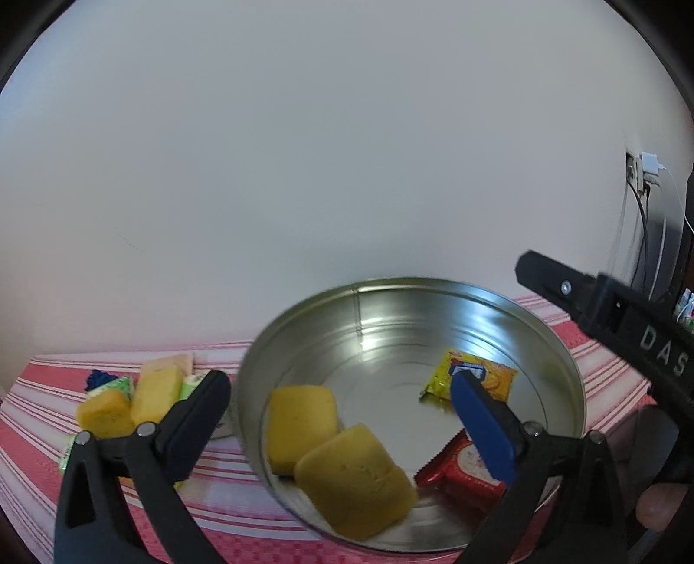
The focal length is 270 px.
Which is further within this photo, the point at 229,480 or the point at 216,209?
the point at 216,209

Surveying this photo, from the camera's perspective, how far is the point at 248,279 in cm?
32.3

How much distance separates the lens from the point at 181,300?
12.73 inches

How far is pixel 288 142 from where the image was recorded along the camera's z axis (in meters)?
0.248

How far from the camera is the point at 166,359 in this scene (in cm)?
29.3

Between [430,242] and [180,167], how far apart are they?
32.5 cm

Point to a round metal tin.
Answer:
(564,368)

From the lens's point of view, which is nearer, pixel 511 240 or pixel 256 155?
pixel 256 155

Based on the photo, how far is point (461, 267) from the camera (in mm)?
349

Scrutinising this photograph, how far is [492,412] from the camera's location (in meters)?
0.073

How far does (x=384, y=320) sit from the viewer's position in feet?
1.027

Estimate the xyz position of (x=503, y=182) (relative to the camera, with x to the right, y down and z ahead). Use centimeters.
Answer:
(21.9, -15.6, 28.9)

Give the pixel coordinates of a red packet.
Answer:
(460, 472)

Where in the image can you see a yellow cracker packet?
(481,373)

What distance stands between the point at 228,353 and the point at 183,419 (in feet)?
0.888

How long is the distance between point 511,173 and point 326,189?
255 mm

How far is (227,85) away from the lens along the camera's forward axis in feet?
0.654

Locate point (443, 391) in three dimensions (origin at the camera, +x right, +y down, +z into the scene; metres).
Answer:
(0.097, 0.090, 0.230)

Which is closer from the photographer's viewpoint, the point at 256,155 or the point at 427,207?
the point at 256,155

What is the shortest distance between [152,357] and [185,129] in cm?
30.8
